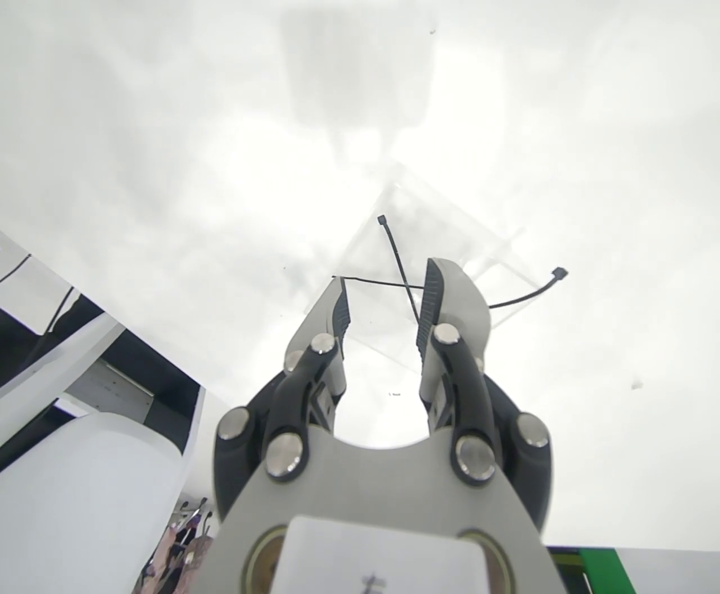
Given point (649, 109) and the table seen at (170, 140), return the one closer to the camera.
point (649, 109)

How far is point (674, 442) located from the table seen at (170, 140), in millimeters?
about 482mm

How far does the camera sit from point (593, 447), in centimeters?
about 26.1cm

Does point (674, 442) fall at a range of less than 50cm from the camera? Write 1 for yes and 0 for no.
1

